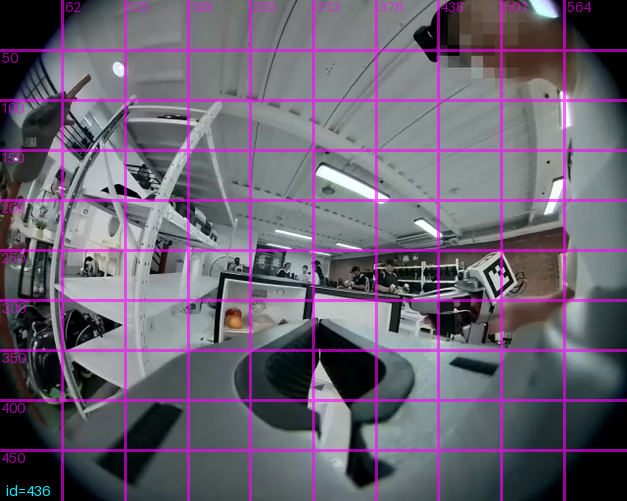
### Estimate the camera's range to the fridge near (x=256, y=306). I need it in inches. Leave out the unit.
30.5

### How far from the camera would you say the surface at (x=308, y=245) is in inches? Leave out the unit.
197.5

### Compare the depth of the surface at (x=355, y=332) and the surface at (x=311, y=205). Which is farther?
surface at (x=311, y=205)

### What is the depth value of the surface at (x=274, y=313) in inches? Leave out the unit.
32.0

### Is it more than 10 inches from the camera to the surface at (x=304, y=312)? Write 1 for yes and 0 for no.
1

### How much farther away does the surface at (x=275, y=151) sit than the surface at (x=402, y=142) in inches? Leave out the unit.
18.4

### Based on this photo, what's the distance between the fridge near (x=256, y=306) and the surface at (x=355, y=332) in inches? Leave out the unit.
32.7

